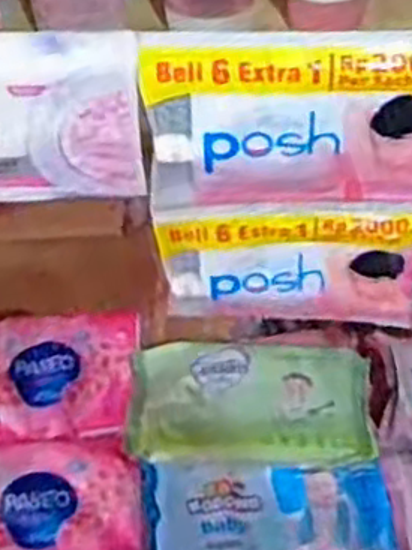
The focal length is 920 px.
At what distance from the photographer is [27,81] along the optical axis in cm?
36.6

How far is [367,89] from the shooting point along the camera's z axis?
1.197ft

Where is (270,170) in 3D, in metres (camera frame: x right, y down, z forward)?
(0.028, -0.046, 0.398)

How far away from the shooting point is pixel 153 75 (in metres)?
0.36

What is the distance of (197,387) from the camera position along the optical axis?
2.378 ft

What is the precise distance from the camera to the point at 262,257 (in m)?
0.46

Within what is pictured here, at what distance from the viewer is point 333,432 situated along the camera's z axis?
68.4 centimetres

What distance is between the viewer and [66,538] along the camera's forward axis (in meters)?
0.72

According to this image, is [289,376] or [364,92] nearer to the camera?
[364,92]

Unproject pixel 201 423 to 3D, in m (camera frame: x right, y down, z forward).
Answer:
(-0.003, 0.109, 0.706)

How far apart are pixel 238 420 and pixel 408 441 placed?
134mm

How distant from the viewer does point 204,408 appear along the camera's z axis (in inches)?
27.99

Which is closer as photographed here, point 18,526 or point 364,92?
point 364,92

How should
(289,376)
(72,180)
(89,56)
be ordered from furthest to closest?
(289,376)
(72,180)
(89,56)

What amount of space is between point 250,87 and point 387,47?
5.7 centimetres

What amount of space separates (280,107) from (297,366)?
38.0cm

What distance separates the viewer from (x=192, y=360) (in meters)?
0.75

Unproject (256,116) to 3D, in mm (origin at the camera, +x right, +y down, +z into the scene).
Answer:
(21, -66, 376)

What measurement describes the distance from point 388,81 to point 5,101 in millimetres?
155

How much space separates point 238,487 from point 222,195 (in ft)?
1.14

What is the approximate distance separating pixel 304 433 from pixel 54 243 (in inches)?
13.28

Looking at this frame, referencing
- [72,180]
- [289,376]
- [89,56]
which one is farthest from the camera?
[289,376]

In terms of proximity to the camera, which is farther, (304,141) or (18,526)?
(18,526)
